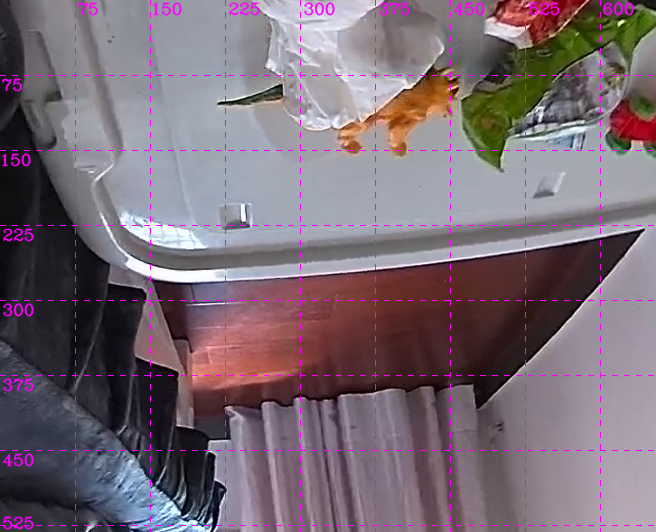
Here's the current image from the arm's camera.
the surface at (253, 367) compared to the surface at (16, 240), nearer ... The surface at (16, 240)
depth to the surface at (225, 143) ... 33.5 centimeters
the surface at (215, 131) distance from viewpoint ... 32.5 centimeters
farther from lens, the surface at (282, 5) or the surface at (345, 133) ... The surface at (345, 133)
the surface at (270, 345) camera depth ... 159.1 centimeters
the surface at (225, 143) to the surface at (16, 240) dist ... 13.0 centimeters
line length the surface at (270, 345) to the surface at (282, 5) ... 151.9 centimeters
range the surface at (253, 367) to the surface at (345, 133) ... 149.8 centimeters
